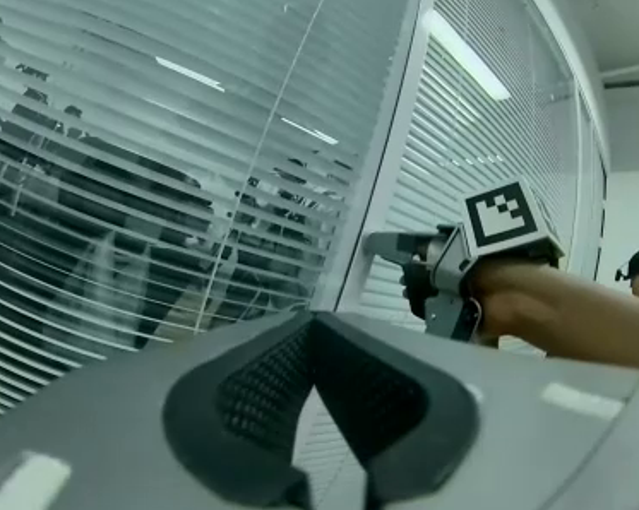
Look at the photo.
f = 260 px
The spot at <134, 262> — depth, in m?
0.249 m

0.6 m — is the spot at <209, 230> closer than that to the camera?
Yes

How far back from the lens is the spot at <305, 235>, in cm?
33.7 cm

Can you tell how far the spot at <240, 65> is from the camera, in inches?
9.8 in

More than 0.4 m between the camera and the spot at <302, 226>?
No

